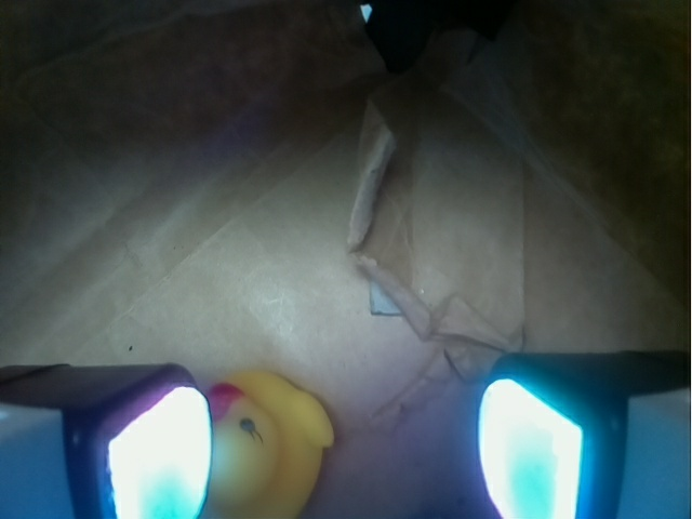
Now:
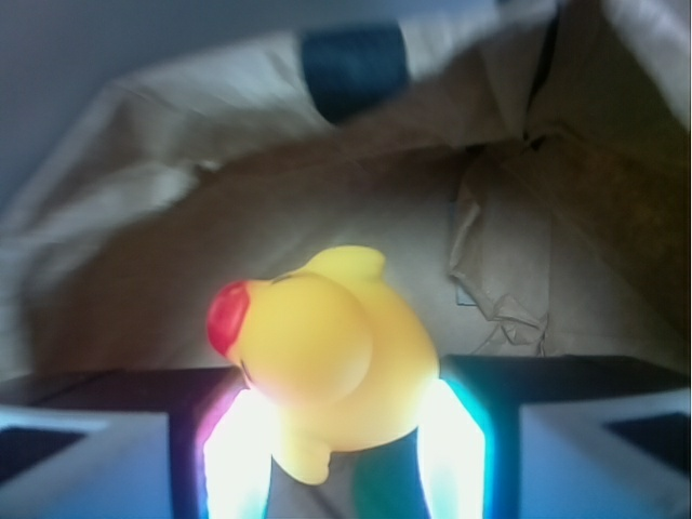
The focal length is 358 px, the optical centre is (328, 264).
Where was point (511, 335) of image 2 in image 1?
[462, 367]
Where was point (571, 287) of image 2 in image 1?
[559, 280]
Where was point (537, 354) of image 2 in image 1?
hidden
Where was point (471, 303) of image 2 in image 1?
[395, 311]
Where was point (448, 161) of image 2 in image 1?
[359, 87]
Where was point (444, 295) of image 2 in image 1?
[351, 299]
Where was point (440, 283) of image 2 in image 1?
[344, 279]
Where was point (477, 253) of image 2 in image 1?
[403, 227]
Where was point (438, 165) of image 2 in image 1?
[344, 93]
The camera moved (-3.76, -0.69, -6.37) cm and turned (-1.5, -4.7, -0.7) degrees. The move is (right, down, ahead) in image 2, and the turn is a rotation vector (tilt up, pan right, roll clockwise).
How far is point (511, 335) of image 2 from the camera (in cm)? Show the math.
Same point in image 1: (462, 367)
Lens distortion: small
Corrected for the turn = (462, 367) rotated by (1.5, 4.7, 0.7) degrees = (494, 362)
Disparity in y = 362 - 335 = 27 px
Pixels from centre = 362 - 264 = 98 px
Depth = (focal length * move down - pixels from centre * move ahead) / disparity = (358 * (-0.69) - 98 * (-6.37)) / 27 = (-247.02 - (-624.26)) / 27 = 377.24 / 27 = 14.0 cm
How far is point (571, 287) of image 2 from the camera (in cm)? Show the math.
Same point in image 1: (559, 280)
Lens distortion: too large to triangulate
Estimated depth ~ 14.6 cm
